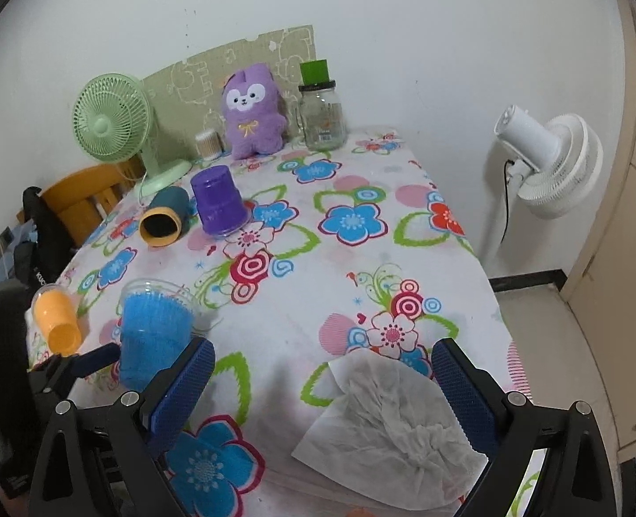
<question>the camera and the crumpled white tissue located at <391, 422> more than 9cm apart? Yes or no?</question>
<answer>yes</answer>
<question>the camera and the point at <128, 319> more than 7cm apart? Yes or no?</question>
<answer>yes</answer>
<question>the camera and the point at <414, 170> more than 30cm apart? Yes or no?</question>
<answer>yes</answer>
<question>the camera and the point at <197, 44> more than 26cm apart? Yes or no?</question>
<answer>yes</answer>
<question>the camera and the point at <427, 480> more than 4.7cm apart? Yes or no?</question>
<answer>yes</answer>
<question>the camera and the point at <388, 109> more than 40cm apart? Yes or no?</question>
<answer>yes</answer>
